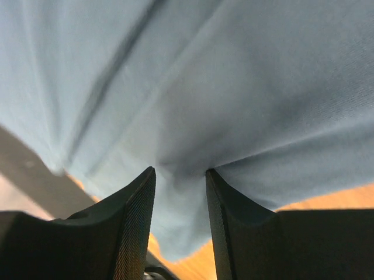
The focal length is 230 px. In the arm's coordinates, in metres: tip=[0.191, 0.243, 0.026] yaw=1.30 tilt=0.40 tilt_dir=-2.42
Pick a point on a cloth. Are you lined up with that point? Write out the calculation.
Cloth: pixel (245, 87)
Spot straight below the gripper: (182, 168)
Error right in the image ~ 0.033 m
Error up in the image ~ 0.061 m
Image right, in the arm's axes = (cos(yaw), sin(yaw)) = (cos(1.30), sin(1.30)) = (0.267, 0.964)
Image up, in the arm's axes = (-sin(yaw), cos(yaw)) = (-0.964, 0.267)
Move = error right * image right + error up * image up = 0.033 * (0.267, 0.964) + 0.061 * (-0.964, 0.267) = (-0.050, 0.048) m
New position = tip + move = (0.191, 0.243) + (-0.050, 0.048) = (0.141, 0.291) m
Distance to move = sqrt((-0.050)**2 + 0.048**2) = 0.069 m
Lined up (within 0.02 m)? 0.069 >= 0.02, so no
